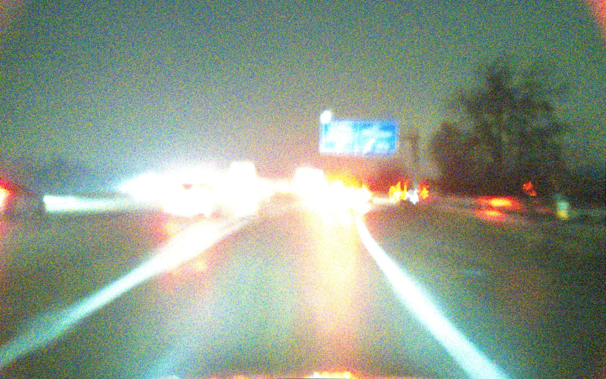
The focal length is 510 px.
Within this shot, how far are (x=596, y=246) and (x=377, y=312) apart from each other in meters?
8.20

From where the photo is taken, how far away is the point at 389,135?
2159 inches

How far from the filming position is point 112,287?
772cm

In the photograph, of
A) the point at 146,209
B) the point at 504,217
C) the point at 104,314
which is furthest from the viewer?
the point at 146,209

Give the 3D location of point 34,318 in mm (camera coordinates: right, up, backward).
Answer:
(-3201, -1469, -5962)

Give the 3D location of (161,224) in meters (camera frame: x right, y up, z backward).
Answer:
(-5.90, -1.46, -20.54)

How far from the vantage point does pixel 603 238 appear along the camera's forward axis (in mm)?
12410

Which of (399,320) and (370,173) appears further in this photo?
(370,173)

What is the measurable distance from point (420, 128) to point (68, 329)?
51.4 m

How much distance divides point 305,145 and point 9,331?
5035 centimetres

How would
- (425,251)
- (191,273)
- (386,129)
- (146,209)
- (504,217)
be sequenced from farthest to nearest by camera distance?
(386,129) > (146,209) > (504,217) > (425,251) > (191,273)

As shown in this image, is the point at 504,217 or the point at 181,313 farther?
the point at 504,217

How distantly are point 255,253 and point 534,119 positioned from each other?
2905cm

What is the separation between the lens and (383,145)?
5486 cm

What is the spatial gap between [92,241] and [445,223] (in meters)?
15.8

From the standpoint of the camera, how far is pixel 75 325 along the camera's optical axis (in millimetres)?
5751

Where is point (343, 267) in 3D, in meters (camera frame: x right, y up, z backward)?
(0.69, -1.50, -9.86)

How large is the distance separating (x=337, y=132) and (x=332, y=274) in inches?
1831

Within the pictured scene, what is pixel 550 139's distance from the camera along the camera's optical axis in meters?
35.0

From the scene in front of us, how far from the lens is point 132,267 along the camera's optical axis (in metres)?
9.63

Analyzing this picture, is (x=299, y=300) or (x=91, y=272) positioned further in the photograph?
(x=91, y=272)

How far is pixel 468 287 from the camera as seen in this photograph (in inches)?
323

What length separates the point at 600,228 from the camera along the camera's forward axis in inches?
475
